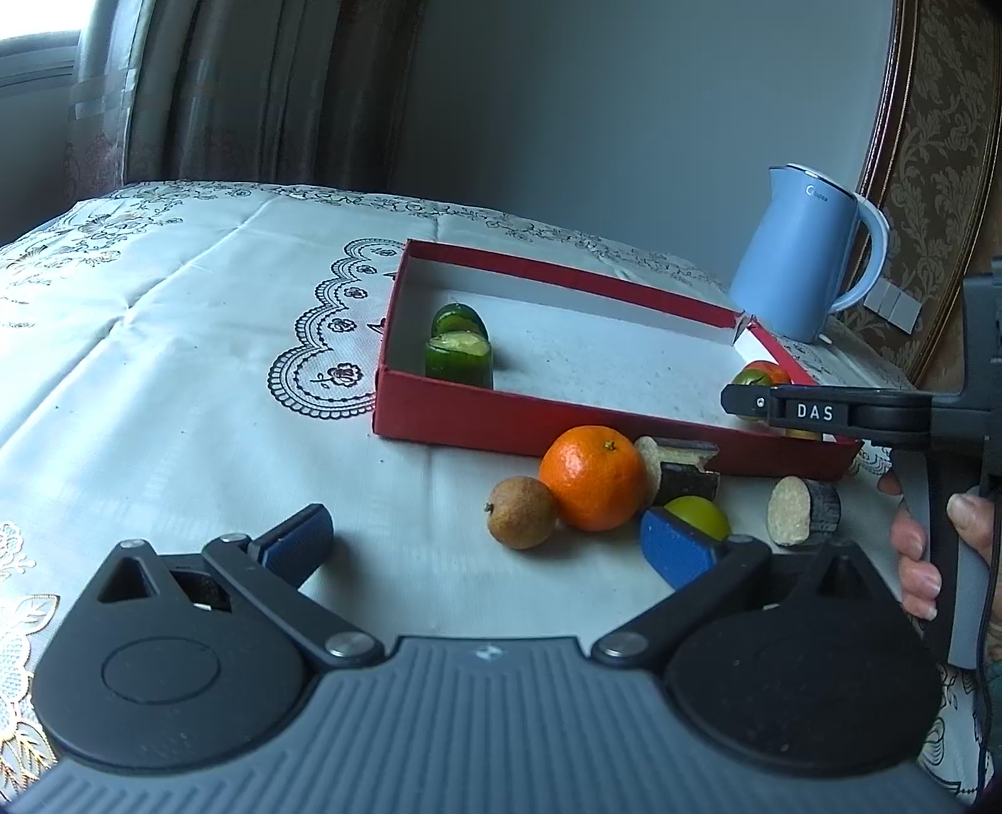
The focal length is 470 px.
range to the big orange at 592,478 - 17 centimetres
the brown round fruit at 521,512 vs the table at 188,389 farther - The table
